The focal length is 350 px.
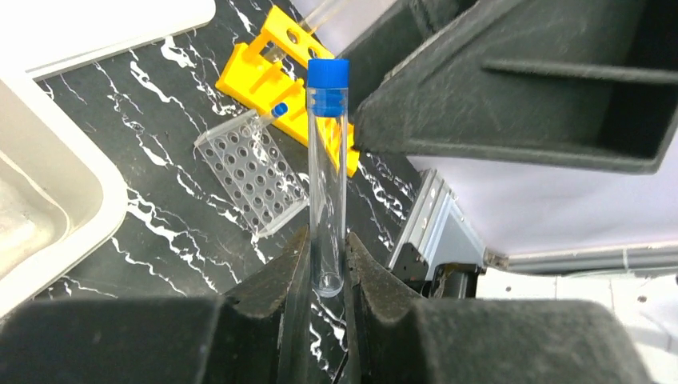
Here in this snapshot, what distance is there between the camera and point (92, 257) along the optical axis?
302 mm

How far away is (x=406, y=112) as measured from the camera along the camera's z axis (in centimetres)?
8.4

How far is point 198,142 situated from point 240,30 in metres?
0.187

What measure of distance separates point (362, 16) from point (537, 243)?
1.897 ft

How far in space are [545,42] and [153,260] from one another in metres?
0.352

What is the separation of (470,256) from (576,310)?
76.2cm

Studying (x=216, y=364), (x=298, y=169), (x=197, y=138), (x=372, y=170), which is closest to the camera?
(x=216, y=364)

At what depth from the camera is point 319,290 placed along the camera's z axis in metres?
0.125

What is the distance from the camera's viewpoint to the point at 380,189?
0.588 metres

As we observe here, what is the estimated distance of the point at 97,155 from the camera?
0.195 metres

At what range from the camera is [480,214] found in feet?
2.434

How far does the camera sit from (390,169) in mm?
620

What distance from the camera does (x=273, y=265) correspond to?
0.103m

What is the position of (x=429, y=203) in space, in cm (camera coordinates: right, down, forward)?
(18.9, 1.6, 67.4)

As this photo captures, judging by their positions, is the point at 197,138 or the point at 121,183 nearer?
the point at 121,183

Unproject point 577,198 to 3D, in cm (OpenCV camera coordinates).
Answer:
(44.2, 0.6, 61.8)

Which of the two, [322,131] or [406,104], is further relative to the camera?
[322,131]

